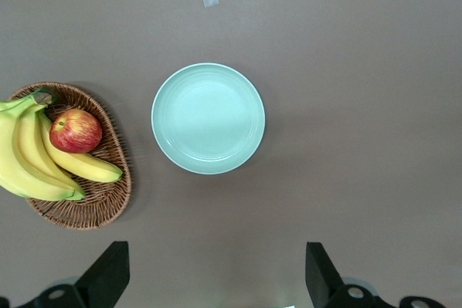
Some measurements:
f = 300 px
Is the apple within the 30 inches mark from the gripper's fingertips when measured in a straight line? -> yes
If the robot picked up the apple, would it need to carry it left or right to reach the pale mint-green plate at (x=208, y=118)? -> right
